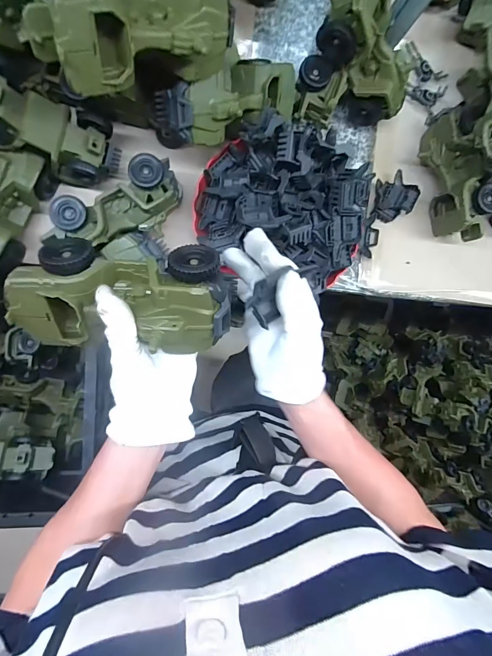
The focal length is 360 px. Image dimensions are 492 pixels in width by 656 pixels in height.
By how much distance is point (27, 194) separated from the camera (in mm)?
454

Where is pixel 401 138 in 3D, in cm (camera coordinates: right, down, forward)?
(25.8, -31.4, 59.5)

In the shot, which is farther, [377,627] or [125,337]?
[125,337]

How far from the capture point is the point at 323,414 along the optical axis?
337 millimetres

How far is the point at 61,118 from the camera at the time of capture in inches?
17.64

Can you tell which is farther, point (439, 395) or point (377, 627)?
point (439, 395)

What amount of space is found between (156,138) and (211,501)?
0.507 metres

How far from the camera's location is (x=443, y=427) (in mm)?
939

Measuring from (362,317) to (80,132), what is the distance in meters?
0.936

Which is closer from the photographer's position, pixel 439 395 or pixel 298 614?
pixel 298 614

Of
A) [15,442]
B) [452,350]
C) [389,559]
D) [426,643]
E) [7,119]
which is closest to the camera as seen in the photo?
[426,643]

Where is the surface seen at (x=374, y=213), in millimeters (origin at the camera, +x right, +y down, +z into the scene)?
(201, -180, 564)

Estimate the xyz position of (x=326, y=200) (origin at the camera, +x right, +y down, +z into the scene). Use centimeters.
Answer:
(10.7, -16.9, 47.4)

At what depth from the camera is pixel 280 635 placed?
0.175m

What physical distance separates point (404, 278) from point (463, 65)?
364 millimetres

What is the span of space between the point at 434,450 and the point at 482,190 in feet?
2.549

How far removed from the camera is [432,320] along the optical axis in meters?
1.144

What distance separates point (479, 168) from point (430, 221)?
96 mm

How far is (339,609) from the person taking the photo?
7.21 inches

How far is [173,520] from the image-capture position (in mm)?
289

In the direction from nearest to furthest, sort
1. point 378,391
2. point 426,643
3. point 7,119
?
point 426,643
point 7,119
point 378,391

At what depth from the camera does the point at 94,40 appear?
1.019 feet

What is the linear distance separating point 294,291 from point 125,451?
19.9 cm
